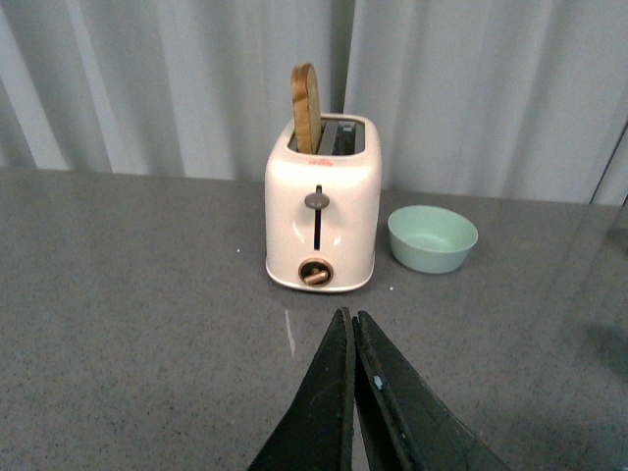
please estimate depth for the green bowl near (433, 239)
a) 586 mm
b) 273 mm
a) 586 mm
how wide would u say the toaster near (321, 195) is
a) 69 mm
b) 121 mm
b) 121 mm
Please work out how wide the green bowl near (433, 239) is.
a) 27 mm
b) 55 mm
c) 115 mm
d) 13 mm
c) 115 mm
